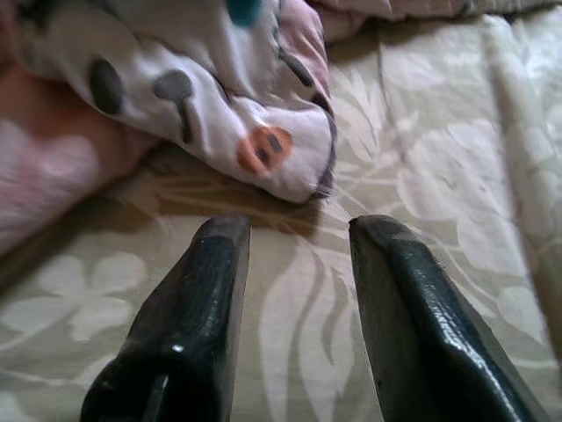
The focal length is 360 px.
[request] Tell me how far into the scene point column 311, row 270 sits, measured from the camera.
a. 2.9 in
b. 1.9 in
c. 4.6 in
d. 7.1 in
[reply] d
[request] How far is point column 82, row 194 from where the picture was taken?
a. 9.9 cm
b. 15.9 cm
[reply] b
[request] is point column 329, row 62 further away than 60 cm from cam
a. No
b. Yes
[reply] a
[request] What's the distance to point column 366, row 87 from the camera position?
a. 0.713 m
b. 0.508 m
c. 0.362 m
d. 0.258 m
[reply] d
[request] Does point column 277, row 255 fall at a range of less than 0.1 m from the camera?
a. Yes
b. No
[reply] b
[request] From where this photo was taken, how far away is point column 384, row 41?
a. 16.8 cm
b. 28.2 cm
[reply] b
